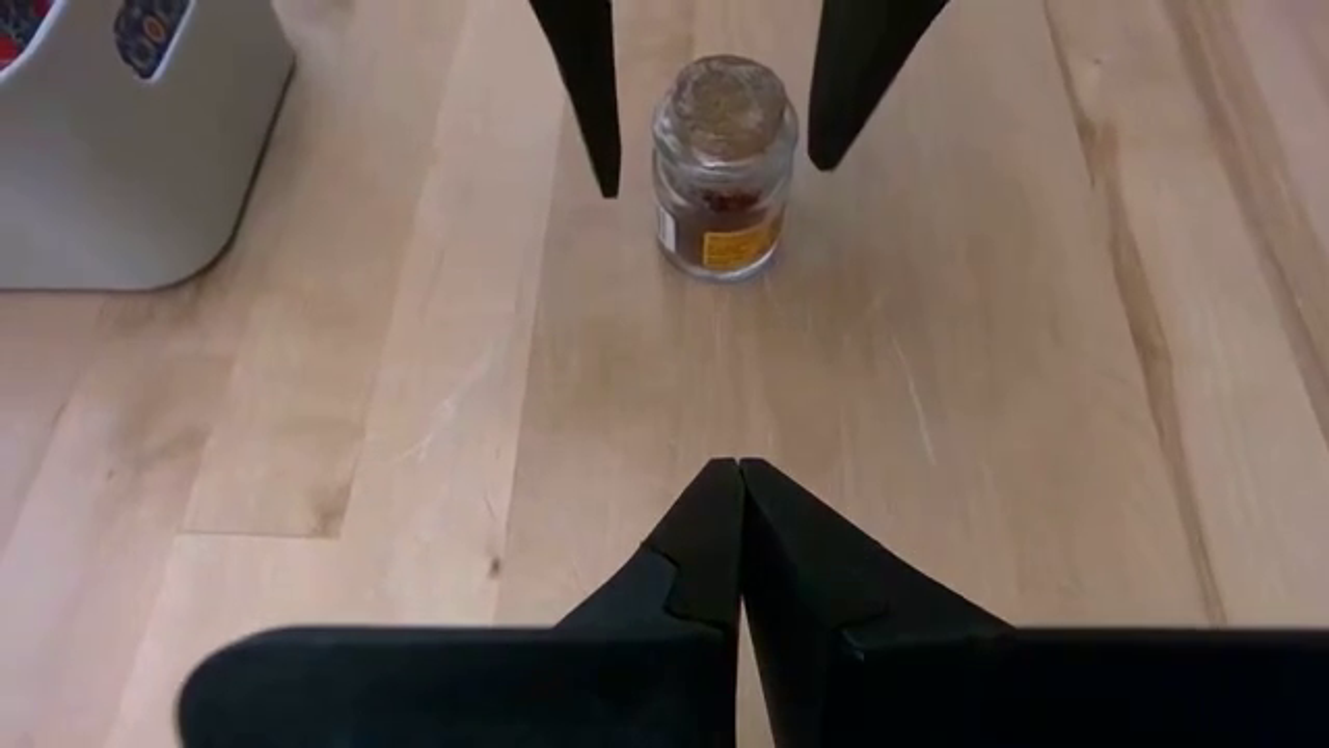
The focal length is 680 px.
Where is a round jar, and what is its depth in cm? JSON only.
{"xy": [727, 121], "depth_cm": 17.0}
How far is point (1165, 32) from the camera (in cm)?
25.9
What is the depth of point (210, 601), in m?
0.18
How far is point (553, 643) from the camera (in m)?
0.03
